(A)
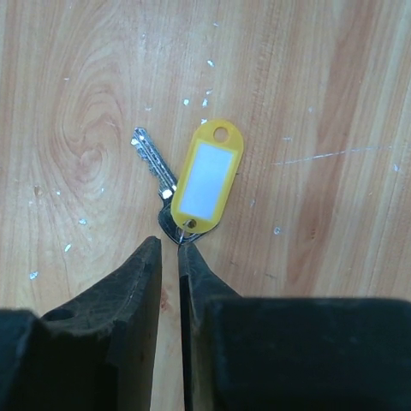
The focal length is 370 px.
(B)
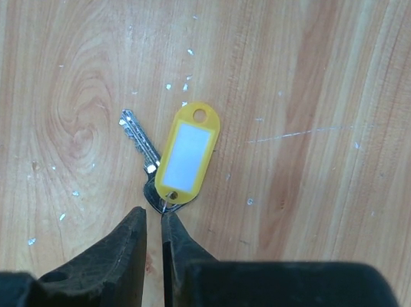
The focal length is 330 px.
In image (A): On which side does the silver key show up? left
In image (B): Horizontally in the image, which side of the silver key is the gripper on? right
